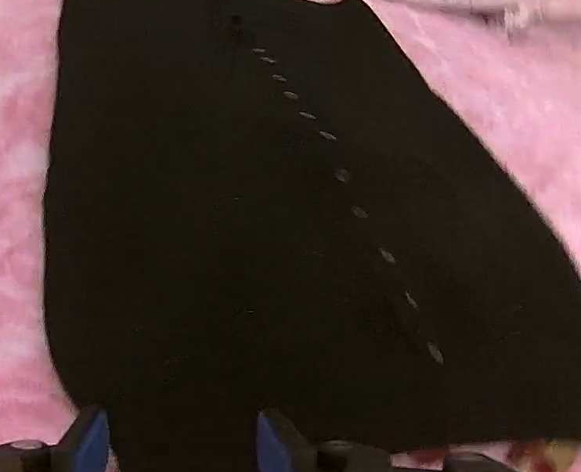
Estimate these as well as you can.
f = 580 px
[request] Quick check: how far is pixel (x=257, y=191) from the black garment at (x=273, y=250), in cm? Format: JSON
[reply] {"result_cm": 5.8}
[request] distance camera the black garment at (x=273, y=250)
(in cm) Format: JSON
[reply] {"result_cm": 33.1}
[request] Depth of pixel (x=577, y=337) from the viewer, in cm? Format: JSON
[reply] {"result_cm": 36.4}
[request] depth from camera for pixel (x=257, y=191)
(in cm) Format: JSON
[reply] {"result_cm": 37.4}
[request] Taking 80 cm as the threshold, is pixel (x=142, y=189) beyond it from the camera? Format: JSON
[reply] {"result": false}
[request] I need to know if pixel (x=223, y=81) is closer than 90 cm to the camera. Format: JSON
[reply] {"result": true}
